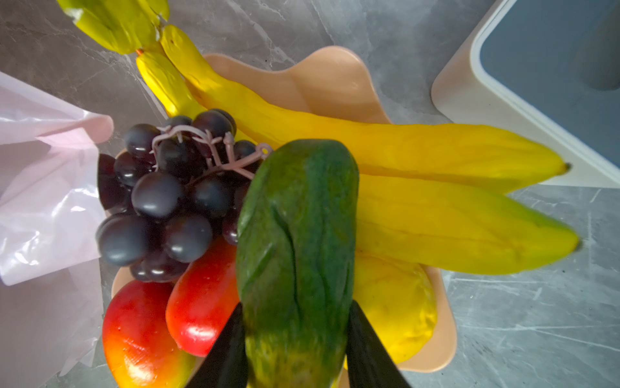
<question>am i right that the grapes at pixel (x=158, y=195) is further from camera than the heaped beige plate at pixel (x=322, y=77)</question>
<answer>No.</answer>
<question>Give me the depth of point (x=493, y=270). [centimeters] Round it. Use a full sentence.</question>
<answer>The depth of point (x=493, y=270) is 8 cm.</answer>
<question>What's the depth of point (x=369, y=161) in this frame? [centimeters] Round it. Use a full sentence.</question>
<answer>The distance from the camera to point (x=369, y=161) is 11 cm.</answer>
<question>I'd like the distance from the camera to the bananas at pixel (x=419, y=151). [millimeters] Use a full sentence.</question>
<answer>From where the picture was taken, the bananas at pixel (x=419, y=151) is about 104 mm away.</answer>
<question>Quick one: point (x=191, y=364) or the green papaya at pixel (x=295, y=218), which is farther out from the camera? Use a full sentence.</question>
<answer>Between point (x=191, y=364) and the green papaya at pixel (x=295, y=218), the one that lies farther from the camera is point (x=191, y=364).</answer>
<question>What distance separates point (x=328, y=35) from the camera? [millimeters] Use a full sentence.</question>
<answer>The range from the camera to point (x=328, y=35) is 199 mm.</answer>
